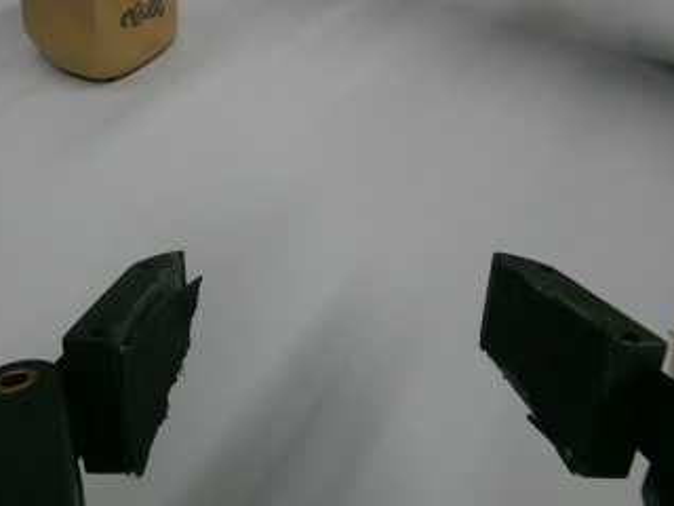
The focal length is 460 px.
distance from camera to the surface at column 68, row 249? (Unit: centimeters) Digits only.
18.9
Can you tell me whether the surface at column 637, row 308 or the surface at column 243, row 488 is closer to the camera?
surface at column 243, row 488
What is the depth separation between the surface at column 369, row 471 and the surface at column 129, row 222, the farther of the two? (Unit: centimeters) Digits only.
3.6
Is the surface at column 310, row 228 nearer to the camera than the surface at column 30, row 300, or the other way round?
surface at column 30, row 300
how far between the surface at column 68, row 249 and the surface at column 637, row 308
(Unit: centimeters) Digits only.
26.4
